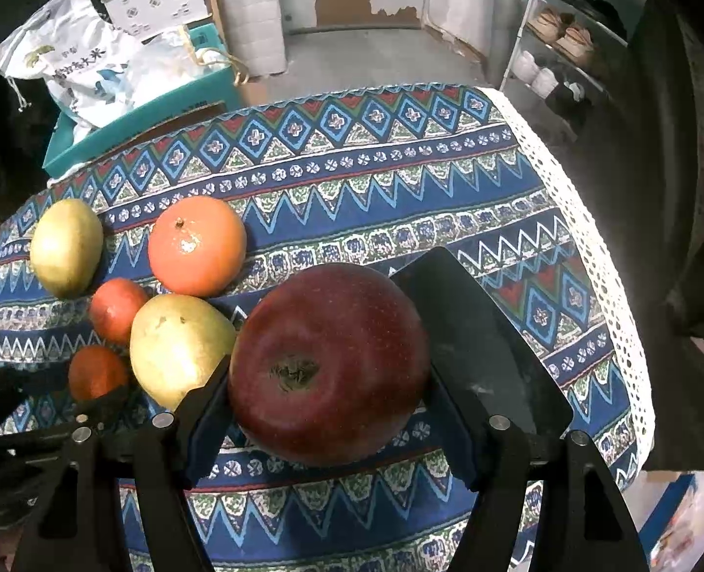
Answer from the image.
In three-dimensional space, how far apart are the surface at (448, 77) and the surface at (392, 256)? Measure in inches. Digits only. 45.7
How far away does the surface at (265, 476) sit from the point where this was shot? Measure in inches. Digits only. 5.7
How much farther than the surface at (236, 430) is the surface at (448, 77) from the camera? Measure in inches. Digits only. 31.4
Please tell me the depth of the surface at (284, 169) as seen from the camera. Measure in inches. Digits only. 8.9
